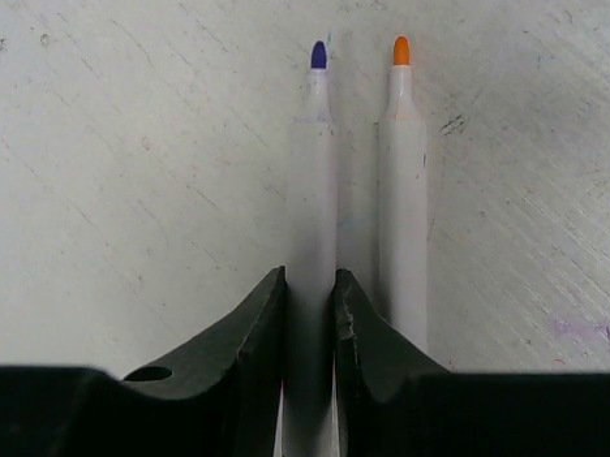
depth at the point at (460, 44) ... 126 mm.
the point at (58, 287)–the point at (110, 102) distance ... 75 mm.
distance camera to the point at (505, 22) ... 121 mm.
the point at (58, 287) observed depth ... 199 mm.
